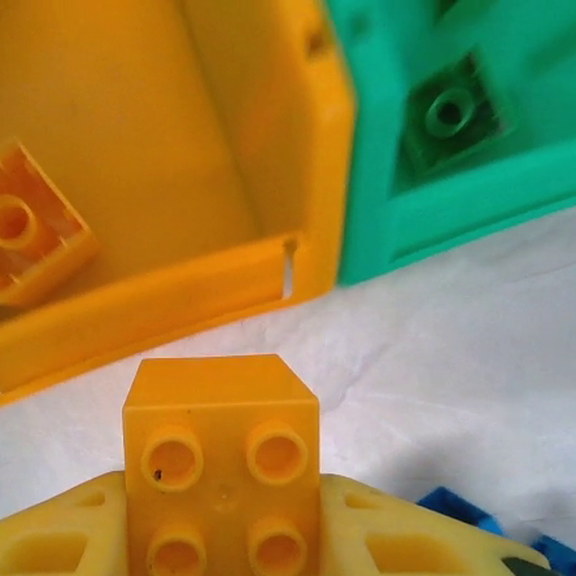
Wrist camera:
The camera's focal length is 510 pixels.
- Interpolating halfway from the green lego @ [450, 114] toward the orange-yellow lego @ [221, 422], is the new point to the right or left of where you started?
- Left
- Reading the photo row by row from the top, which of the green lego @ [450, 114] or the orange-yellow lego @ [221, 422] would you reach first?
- The green lego
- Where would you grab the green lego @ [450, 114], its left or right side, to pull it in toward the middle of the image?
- Left
